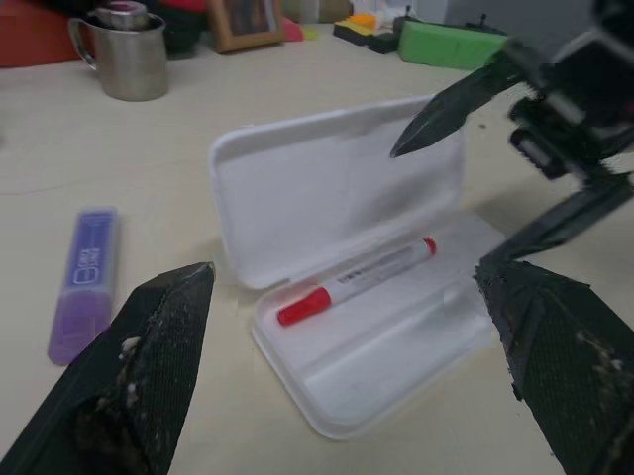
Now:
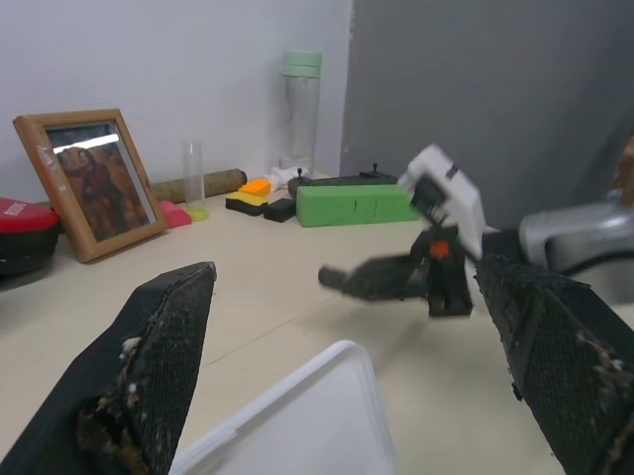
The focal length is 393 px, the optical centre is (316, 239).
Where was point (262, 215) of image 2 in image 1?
[365, 45]
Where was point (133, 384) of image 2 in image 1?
on the gripper
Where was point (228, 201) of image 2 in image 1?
[336, 28]
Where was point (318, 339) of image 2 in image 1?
hidden
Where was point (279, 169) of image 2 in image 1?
[386, 6]
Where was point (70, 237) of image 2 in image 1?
[211, 28]
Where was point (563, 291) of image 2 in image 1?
on the gripper
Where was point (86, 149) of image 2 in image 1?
out of view
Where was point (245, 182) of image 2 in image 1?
[352, 13]
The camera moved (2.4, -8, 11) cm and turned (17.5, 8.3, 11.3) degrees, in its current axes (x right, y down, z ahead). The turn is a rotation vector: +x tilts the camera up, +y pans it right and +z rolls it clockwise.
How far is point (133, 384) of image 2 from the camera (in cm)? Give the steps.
In image 1: it moves with the camera, so can't triangulate
Estimated depth ≈ 5.8 cm
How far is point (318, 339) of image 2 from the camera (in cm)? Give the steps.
In image 1: hidden, so can't triangulate
Estimated depth ≈ 34.6 cm
